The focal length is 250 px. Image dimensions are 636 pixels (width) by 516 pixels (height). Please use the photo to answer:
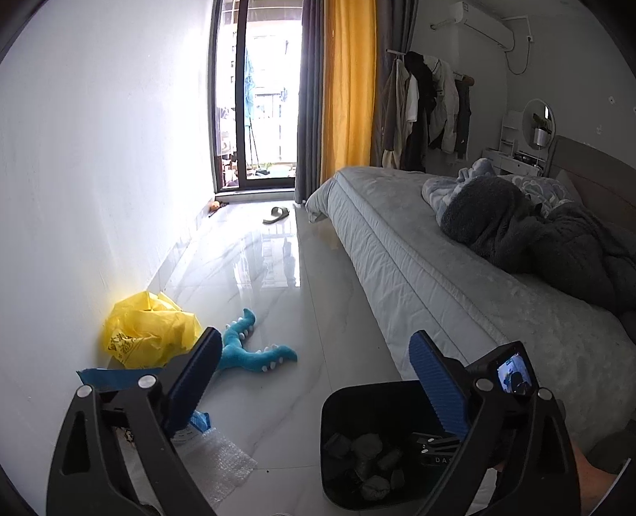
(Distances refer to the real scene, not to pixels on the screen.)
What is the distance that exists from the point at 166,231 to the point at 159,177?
0.28m

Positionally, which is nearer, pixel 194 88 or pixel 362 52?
pixel 194 88

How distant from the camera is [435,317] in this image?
0.41 m

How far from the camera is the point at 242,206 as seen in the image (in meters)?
1.97

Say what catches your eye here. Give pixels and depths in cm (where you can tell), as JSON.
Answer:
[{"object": "slipper", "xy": [276, 215], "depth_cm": 175.4}, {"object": "floor", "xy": [276, 286], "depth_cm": 107.8}, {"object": "glass door", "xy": [255, 108]}]

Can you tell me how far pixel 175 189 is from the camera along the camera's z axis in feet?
3.97

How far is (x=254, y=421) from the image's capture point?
55.1cm

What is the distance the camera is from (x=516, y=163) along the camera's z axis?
1.66 m

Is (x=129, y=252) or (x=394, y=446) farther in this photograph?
(x=129, y=252)

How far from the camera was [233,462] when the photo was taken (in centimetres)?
43.3

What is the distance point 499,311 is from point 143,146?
1.29 m

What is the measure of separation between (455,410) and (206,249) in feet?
4.81

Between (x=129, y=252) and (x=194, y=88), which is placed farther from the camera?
(x=194, y=88)

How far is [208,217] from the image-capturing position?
1780 millimetres

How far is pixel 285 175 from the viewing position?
2270 millimetres

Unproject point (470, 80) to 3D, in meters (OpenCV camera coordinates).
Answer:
(1.428, -1.668, 1.544)

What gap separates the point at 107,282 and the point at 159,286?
39.0cm

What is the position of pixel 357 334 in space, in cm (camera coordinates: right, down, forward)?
(14.2, 27.1, 84.4)
